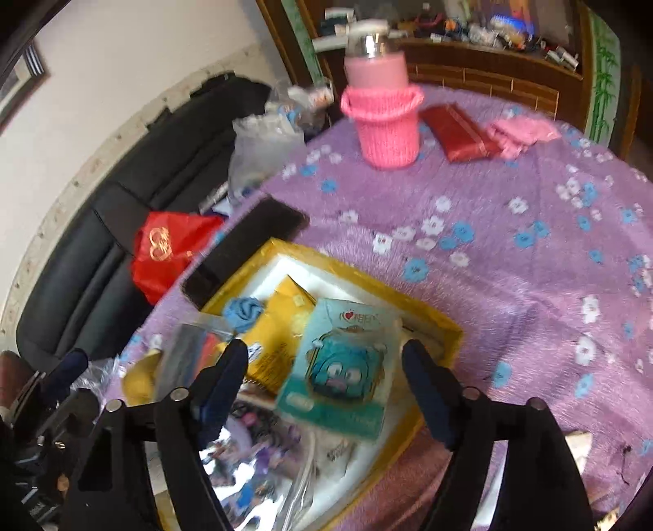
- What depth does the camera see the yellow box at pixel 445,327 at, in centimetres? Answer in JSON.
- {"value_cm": 13.9}
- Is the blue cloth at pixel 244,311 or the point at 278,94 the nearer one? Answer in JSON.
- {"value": "blue cloth at pixel 244,311"}
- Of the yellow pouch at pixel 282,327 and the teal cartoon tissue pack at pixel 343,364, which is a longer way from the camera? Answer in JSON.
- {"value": "yellow pouch"}
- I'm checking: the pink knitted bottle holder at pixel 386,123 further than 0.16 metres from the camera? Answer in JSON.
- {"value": true}
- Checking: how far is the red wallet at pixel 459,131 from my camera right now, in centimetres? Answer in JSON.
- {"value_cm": 27.1}
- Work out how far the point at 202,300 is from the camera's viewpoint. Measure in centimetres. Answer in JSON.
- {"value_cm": 24.4}
